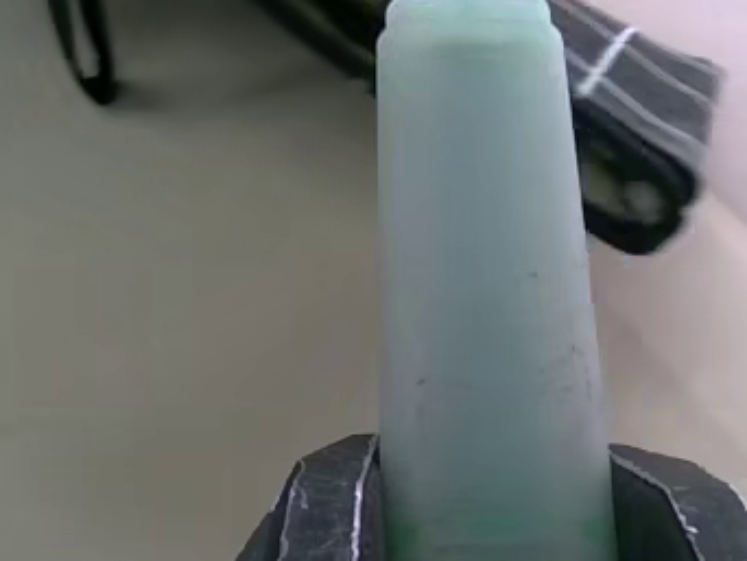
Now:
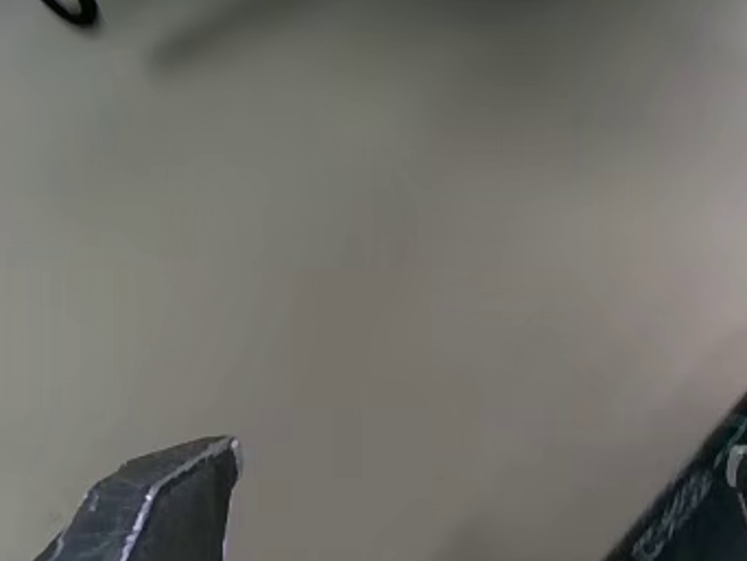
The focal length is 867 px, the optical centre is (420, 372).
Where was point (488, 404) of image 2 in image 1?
out of view
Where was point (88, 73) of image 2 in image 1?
[51, 124]
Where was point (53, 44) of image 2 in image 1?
[28, 82]
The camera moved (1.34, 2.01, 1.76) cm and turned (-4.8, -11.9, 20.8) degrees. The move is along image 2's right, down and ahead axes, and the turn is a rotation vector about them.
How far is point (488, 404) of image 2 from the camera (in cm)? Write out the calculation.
Same point in image 1: out of view, so can't triangulate
Depth: about 15.5 cm
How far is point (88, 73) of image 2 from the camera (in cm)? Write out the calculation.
Same point in image 1: (51, 124)
Lens distortion: small
With the camera's turn undone = (51, 124) rotated by (4.8, 11.9, -20.8) degrees = (169, 176)
Parallax in y = 176 - 73 = 103 px
Pixels from centre = 176 - 372 = -196 px
Depth = (focal length * move down - pixels from centre * move ahead) / parallax = (867 * 2.01 - (-196) * 1.76) / 103 = (1742.67 - (-344.96)) / 103 = 2087.63 / 103 = 20.3 cm
